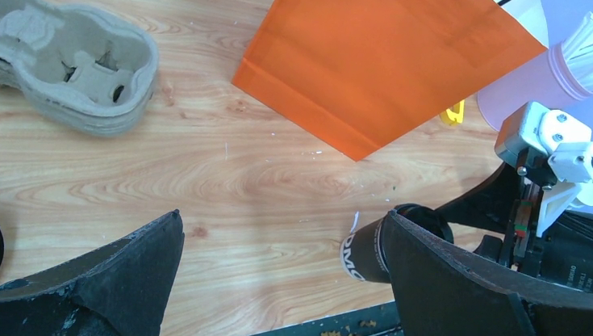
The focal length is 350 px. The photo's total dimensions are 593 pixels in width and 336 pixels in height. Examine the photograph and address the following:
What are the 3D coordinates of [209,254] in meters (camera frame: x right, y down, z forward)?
(-0.095, 0.094, 0.374)

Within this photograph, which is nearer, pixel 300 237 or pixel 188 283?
pixel 188 283

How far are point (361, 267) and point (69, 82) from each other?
355 millimetres

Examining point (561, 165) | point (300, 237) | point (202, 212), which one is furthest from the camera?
point (300, 237)

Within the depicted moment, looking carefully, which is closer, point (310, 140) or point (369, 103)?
point (369, 103)

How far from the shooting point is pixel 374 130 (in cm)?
44.3

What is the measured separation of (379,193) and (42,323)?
0.482 m

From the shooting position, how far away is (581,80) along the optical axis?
59.1 centimetres

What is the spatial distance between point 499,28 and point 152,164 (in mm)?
353

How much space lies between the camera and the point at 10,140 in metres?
0.326

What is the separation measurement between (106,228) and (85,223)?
0.019m

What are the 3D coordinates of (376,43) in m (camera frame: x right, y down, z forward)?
(0.076, -0.120, 0.340)

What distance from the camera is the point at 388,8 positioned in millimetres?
308

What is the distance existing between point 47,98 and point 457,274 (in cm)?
32.4

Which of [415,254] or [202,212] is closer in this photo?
[415,254]

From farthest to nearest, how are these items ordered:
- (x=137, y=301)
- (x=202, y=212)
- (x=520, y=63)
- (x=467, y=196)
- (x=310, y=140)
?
(x=310, y=140)
(x=202, y=212)
(x=467, y=196)
(x=520, y=63)
(x=137, y=301)

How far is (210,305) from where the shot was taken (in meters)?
0.357

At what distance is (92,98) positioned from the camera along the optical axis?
33.2 cm

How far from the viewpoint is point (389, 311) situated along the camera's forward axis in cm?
46.9

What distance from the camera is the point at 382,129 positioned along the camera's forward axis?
0.436 meters

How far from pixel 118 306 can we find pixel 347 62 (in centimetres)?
33.4

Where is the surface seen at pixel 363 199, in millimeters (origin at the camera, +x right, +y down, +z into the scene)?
(94, 45, 495)

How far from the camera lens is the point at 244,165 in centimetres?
43.0
